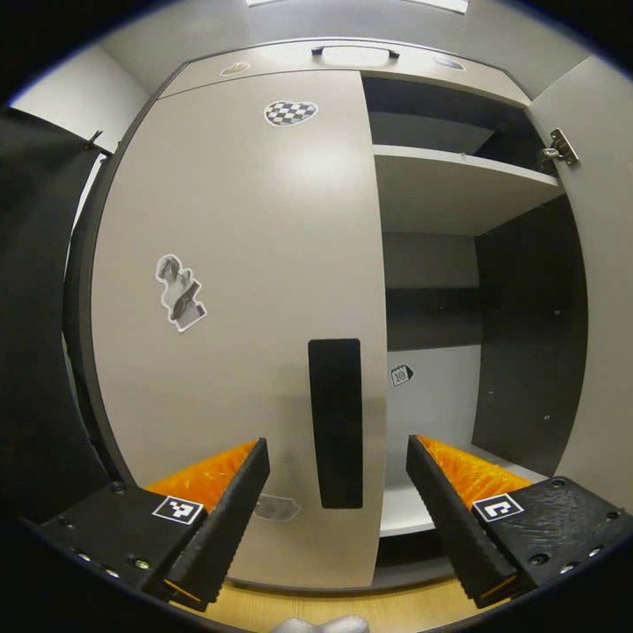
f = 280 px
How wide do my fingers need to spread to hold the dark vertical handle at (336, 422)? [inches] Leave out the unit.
1.3
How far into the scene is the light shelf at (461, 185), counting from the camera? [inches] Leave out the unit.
10.2
